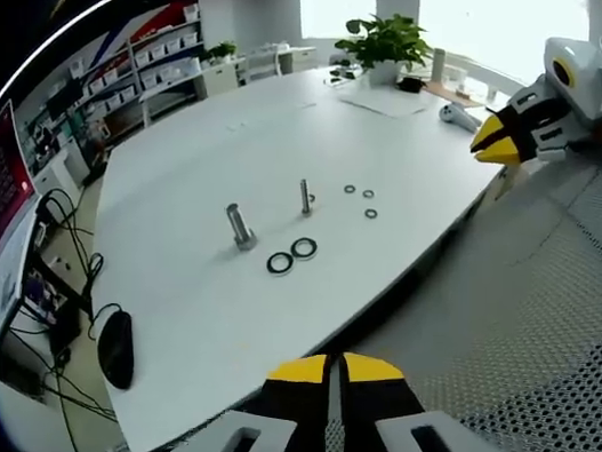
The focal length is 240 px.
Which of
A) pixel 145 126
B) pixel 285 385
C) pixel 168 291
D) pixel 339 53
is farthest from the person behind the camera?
pixel 339 53

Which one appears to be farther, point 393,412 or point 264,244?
point 264,244

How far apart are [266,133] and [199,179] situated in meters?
0.217

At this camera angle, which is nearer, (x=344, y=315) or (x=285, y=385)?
(x=285, y=385)

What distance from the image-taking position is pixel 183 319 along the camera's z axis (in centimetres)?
26.9

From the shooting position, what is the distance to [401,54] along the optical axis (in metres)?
0.745

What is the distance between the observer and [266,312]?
266mm

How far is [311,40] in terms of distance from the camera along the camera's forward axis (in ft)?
10.227

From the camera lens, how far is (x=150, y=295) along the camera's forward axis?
29.9 centimetres

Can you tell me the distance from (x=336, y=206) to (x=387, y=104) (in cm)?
54.3

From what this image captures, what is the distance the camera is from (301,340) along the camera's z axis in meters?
0.239

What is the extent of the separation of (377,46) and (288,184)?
79.0 cm

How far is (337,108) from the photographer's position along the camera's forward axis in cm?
68.1

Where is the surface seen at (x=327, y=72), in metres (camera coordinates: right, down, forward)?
(0.116, -0.842, 1.130)

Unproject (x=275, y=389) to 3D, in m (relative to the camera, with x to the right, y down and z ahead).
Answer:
(-0.011, 0.058, 0.072)

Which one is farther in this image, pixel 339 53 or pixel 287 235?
pixel 339 53

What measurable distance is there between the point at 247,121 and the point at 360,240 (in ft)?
1.803

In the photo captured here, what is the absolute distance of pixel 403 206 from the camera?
35.9 cm

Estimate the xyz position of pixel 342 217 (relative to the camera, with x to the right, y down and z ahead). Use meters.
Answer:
(0.061, -0.012, 0.355)

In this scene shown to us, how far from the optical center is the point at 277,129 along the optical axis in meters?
0.601

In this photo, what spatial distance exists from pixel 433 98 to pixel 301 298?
0.937 meters

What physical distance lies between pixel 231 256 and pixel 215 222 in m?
0.084

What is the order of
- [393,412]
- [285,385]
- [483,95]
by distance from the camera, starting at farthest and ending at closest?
[483,95]
[285,385]
[393,412]
